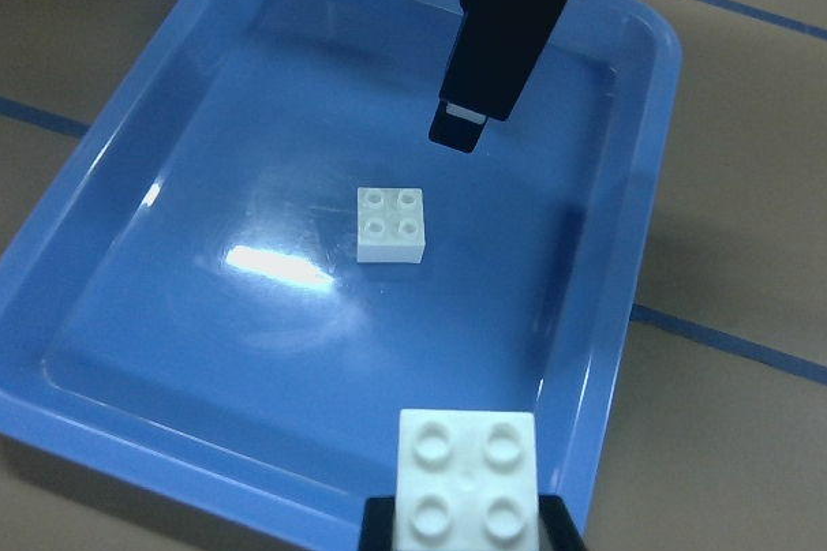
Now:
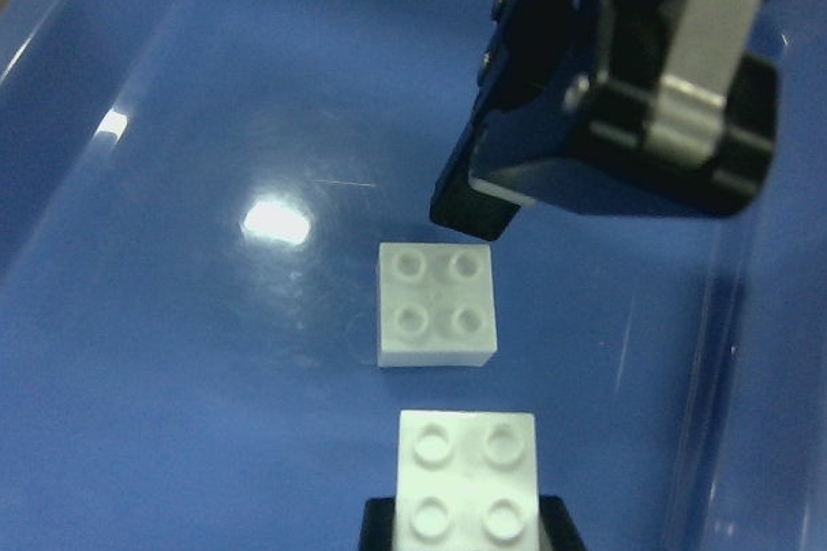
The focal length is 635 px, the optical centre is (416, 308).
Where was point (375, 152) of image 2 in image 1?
[354, 142]
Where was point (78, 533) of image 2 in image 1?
[185, 354]
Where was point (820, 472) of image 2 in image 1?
[607, 300]
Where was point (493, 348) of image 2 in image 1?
[423, 244]
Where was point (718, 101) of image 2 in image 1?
moved
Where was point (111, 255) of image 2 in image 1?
[196, 204]
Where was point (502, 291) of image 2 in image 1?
[433, 220]
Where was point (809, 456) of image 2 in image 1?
[602, 293]
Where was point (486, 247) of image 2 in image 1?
[419, 188]
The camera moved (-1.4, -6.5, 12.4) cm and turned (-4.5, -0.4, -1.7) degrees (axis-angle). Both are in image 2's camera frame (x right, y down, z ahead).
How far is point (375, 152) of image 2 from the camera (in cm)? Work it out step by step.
Same point in image 1: (354, 142)
Lens distortion: small
Without the rotation = (354, 142) rotated by (4.5, 0.4, 1.7) degrees = (363, 86)
Disparity in y = 86 - 152 = -66 px
Pixels from centre = 86 - 308 = -222 px
Depth = (focal length * move down - pixels from centre * move ahead) / disparity = (635 * (-6.5) - (-222) * 12.4) / (-66) = (-4127.5 - (-2752.8)) / (-66) = -1374.7 / (-66) = 20.8 cm
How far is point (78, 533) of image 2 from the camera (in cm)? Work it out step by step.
Same point in image 1: (185, 354)
Lens distortion: small
Without the rotation = (185, 354) rotated by (4.5, 0.4, 1.7) degrees = (190, 297)
Disparity in y = 297 - 533 = -236 px
Pixels from centre = 297 - 308 = -11 px
Depth = (focal length * move down - pixels from centre * move ahead) / disparity = (635 * (-6.5) - (-11) * 12.4) / (-236) = (-4127.5 - (-136.4)) / (-236) = -3991.1 / (-236) = 16.9 cm
